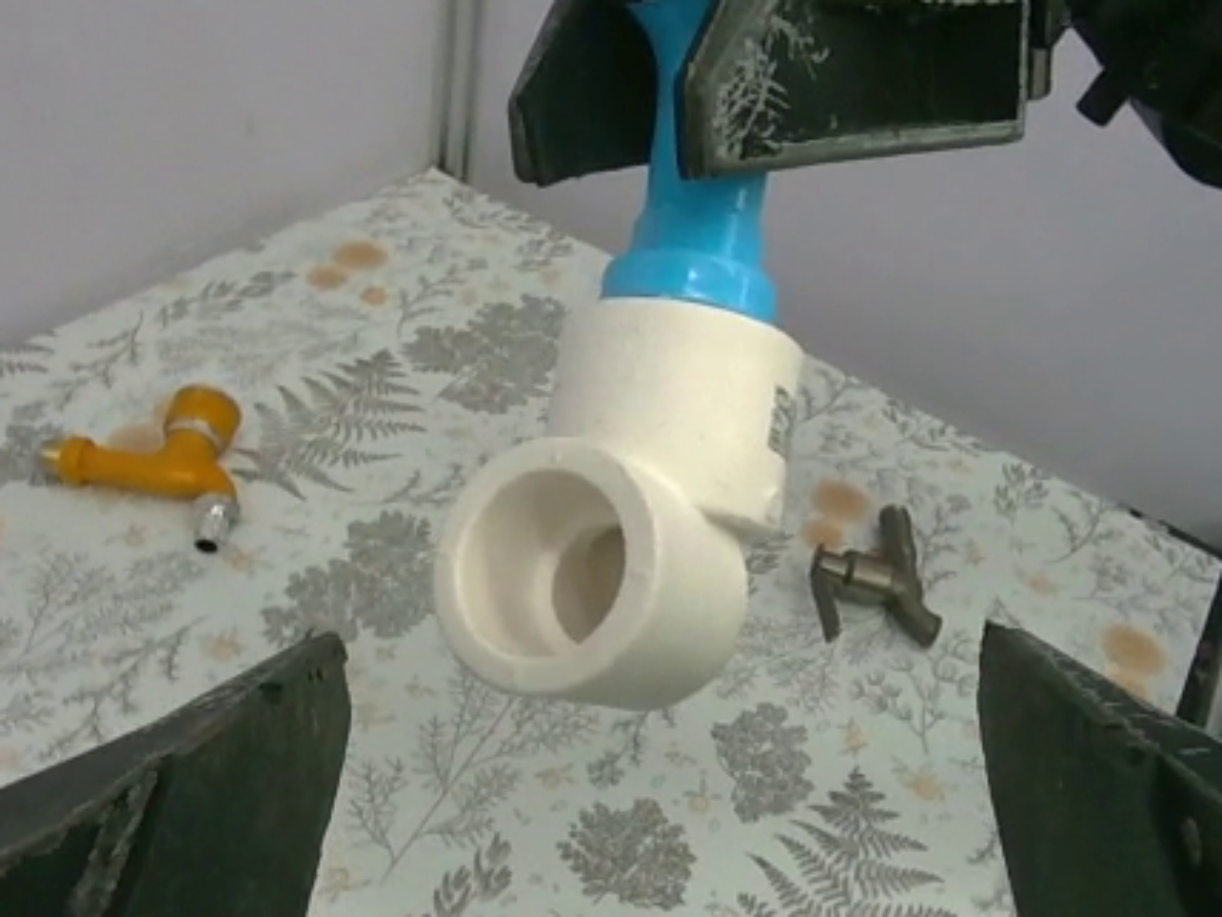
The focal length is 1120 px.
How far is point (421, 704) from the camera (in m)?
0.555
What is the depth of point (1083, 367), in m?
0.820
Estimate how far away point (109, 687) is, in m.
0.527
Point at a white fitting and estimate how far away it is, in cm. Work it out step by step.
Location: (592, 569)
Edge pixels: (551, 695), (693, 303)
Apparent size = √((693 - 551)² + (695 - 303)²) = 417 px
True size ≈ 5.7 cm
Distance from the camera = focal length × true size / apparent size = 1120 × 5.7 / 417 = 15.3 cm
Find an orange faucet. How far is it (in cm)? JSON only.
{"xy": [187, 469], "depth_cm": 60.9}
